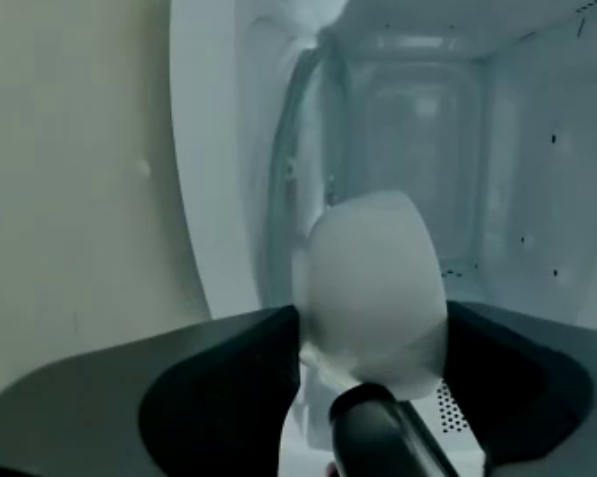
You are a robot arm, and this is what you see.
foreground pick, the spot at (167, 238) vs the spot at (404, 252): spot at (404, 252)
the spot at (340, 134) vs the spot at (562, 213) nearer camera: spot at (562, 213)
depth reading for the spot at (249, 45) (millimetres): 90
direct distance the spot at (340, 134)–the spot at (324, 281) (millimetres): 190
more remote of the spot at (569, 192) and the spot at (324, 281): spot at (569, 192)
